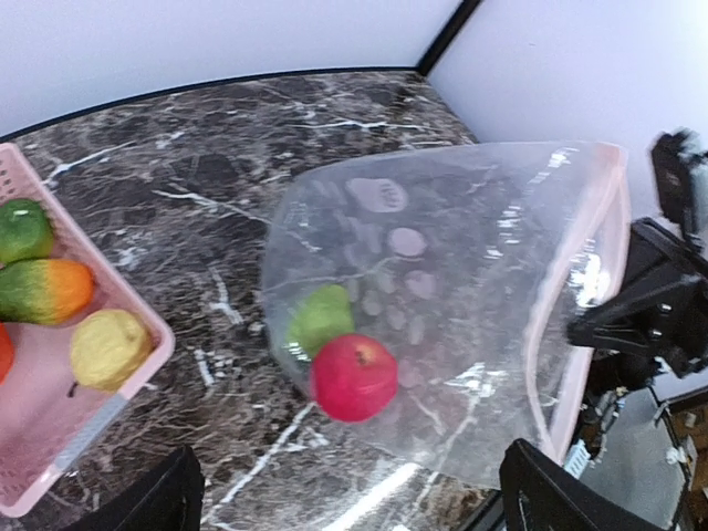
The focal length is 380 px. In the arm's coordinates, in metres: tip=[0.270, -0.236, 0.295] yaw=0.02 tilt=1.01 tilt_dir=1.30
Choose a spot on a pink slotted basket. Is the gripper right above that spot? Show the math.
Pink slotted basket: at (48, 426)
Going straight down, the gripper lands at: (228, 462)
Gap right in the image ≈ -0.179 m
Gap up in the image ≈ 0.004 m
Image right, in the arm's axes = (cos(yaw), sin(yaw)) = (cos(0.02), sin(0.02)) = (1.000, 0.020)
Image up, in the arm's axes = (-sin(yaw), cos(yaw)) = (-0.020, 1.000)
Move = gap right × image right + gap up × image up = -0.179 × (1.000, 0.020) + 0.004 × (-0.020, 1.000) = (-0.179, 0.000) m
Target = tip + move = (0.270, -0.236) + (-0.179, 0.000) = (0.091, -0.236) m
Length of the move = √((-0.179)² + 0.000²) = 0.179 m
Lined up (within 0.02 m)? 0.179 ≥ 0.02, so no
